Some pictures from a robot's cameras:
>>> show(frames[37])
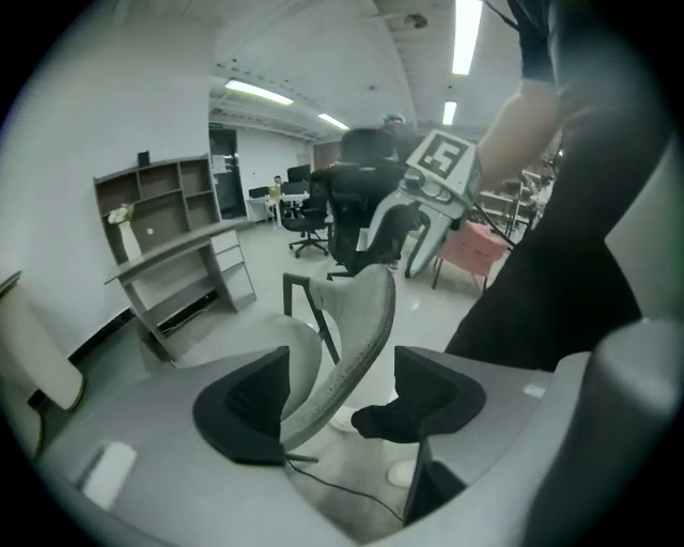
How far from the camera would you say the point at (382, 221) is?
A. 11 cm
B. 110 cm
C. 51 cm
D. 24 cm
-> D.
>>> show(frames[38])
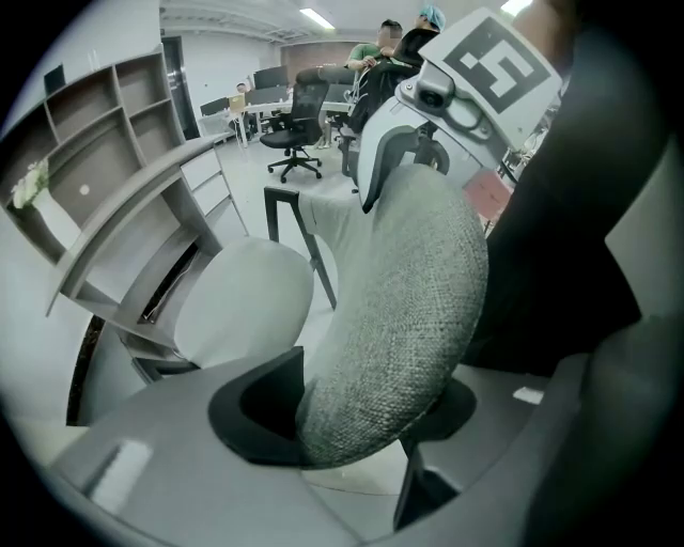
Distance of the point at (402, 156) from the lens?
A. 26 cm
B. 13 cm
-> B.
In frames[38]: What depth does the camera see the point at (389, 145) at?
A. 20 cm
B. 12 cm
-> B.
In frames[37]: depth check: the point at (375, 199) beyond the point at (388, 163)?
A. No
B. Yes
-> B.
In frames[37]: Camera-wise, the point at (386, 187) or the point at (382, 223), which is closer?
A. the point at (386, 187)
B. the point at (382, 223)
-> B.
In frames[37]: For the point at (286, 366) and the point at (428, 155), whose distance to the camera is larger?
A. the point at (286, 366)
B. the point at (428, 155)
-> B.
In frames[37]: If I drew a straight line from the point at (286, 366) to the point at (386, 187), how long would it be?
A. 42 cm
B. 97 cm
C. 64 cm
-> B.
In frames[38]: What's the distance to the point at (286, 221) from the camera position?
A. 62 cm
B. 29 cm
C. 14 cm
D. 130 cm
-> D.
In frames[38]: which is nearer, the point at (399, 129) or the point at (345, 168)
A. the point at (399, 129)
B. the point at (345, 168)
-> A.
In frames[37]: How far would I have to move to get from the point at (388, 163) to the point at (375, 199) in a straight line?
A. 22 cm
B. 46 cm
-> A.
